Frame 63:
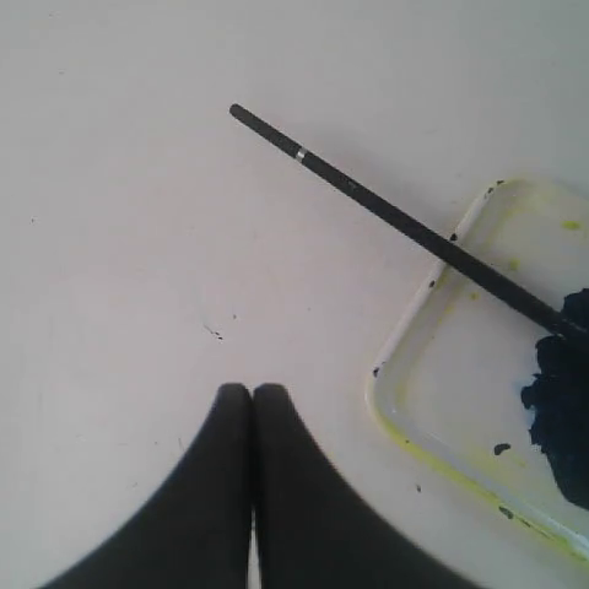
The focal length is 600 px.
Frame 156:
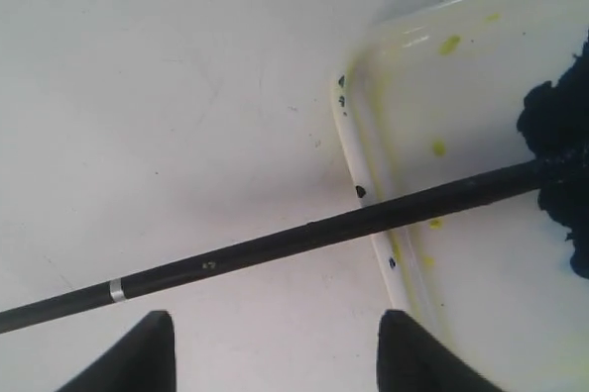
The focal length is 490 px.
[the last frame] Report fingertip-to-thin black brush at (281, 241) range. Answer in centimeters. 8.2
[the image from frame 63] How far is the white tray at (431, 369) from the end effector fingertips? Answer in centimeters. 27.5
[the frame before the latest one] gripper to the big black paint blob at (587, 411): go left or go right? right
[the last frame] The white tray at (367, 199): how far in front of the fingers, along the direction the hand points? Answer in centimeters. 10.1
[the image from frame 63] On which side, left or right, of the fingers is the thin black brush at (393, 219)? right
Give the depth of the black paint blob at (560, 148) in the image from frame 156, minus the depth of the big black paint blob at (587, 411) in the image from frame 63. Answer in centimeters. -13.6
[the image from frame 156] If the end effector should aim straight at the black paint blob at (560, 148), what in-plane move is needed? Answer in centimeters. right by 12.6, up by 2.3
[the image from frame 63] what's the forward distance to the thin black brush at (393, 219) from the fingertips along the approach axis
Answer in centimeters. 25.7
